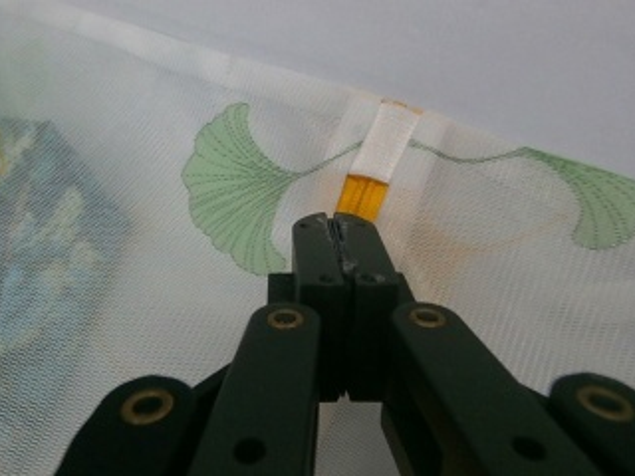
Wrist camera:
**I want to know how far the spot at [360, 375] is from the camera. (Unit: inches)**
3.1

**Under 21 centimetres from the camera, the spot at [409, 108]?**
Yep

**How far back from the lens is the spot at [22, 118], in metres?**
0.143

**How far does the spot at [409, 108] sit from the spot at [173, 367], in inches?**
3.9

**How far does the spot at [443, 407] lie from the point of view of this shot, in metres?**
0.053

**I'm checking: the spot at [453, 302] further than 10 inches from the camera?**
Nope

